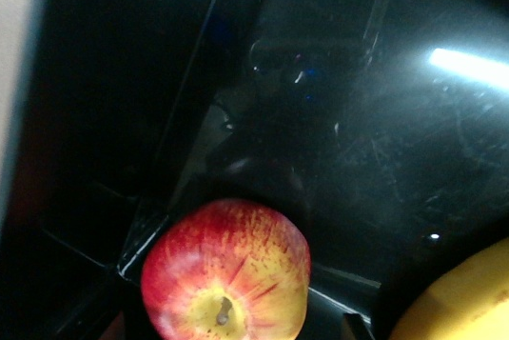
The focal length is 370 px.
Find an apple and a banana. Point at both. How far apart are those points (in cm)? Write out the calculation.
Apple: pixel (226, 274), depth ≈ 13.8 cm
Banana: pixel (493, 306), depth ≈ 15.9 cm
Gap across the image ≈ 11.6 cm
Depth gap = 15.9 − 13.8 = 2.1 cm
Straight-line distance = √(gap across the image² + depth gap²) = √(11.6² + 2.1²) = 11.8 cm
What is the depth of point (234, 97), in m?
0.180
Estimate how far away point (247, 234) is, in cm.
14.3
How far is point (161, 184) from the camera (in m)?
0.202
